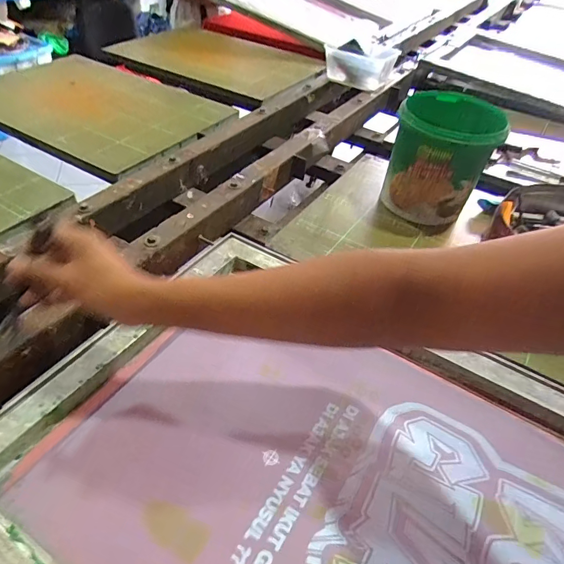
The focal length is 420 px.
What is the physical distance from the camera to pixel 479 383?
0.489 m

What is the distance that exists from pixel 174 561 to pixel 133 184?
551 mm

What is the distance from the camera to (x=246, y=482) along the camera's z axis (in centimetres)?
39.2

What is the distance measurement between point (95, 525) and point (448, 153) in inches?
25.90

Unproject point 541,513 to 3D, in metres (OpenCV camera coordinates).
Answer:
(0.248, 0.221, 0.395)

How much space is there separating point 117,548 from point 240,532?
4.17 inches

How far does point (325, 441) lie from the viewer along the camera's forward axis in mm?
431

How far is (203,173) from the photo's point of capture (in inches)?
31.96

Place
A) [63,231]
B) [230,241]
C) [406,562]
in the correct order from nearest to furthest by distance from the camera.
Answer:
[406,562]
[63,231]
[230,241]

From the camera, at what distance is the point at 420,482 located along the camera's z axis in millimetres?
408

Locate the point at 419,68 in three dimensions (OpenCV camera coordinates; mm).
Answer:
(379, -585, 1223)

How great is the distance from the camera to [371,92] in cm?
111.1

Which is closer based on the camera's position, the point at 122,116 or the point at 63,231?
the point at 63,231

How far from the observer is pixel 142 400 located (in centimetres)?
44.5

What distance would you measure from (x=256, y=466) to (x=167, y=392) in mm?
127

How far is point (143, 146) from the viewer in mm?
851

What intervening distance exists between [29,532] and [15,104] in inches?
36.49

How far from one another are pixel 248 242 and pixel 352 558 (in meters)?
0.416

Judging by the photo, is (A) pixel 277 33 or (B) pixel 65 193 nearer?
(B) pixel 65 193

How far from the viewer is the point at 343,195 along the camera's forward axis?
30.61 inches

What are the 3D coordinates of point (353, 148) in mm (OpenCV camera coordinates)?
(174, -322, 1059)

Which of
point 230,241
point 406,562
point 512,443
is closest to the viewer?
point 406,562

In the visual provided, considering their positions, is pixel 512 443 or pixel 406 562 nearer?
pixel 406 562
